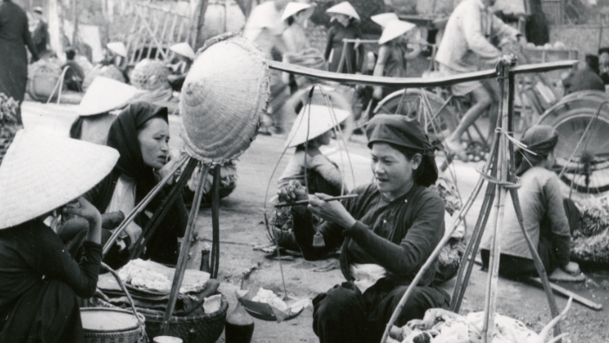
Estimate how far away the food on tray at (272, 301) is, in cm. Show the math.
Opposite edges: (253, 296), (288, 309)
Physical size ~ 20.0 cm
Size in the image = sqrt((288 - 253)**2 + (309 - 296)**2) = 37 px
Focal length ~ 760 px
Depth = focal length * physical size / size in the image = 760 * 20.0 / 37 = 410.8 cm
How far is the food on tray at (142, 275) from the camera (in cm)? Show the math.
Opposite edges: (118, 270), (172, 283)
Physical size ~ 27.2 cm
Size in the image = sqrt((172 - 118)**2 + (283 - 270)**2) = 56 px
Depth = focal length * physical size / size in the image = 760 * 27.2 / 56 = 369.1 cm
